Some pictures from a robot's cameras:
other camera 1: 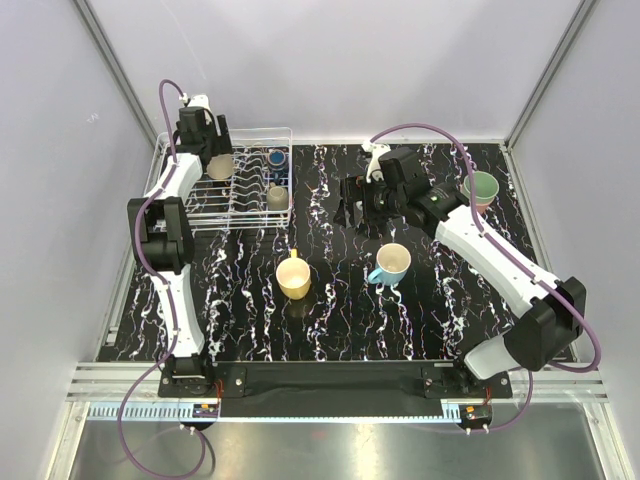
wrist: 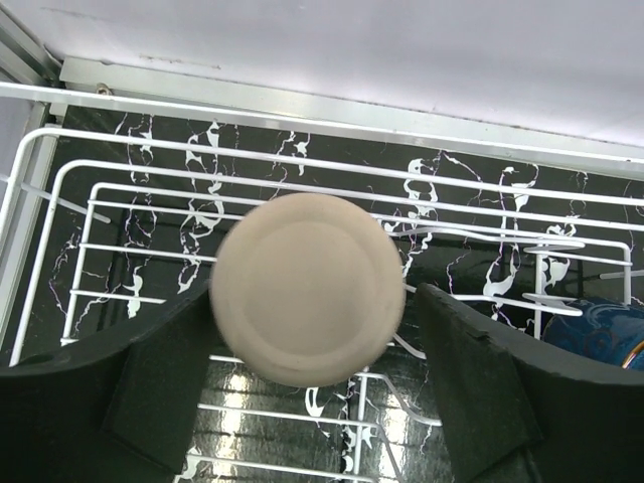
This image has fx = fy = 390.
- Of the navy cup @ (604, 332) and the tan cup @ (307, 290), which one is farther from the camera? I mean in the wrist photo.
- I think the navy cup.
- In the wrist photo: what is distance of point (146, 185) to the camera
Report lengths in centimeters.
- Maybe 28.4 cm.
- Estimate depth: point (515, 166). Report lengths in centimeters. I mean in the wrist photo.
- Somewhere near 29.5 cm.
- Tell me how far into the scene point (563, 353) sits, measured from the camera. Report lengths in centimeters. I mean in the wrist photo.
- Its depth is about 8.6 cm.
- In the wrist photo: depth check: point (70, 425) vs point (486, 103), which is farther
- I'd go with point (486, 103).
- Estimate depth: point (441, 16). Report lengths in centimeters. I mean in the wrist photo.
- The depth is 21.3 cm.
